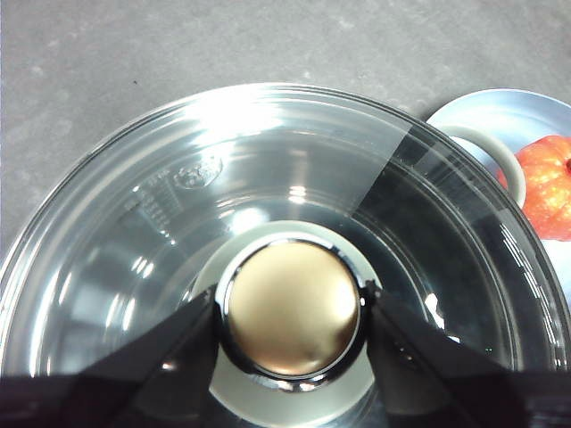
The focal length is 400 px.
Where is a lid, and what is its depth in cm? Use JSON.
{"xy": [205, 176], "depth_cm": 22.7}
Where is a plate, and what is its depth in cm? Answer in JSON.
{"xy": [518, 116], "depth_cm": 37.5}
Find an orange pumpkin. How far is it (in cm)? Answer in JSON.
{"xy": [544, 160], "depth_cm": 30.1}
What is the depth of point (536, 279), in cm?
18.9
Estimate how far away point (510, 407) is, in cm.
6.1
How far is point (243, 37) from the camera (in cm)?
40.2
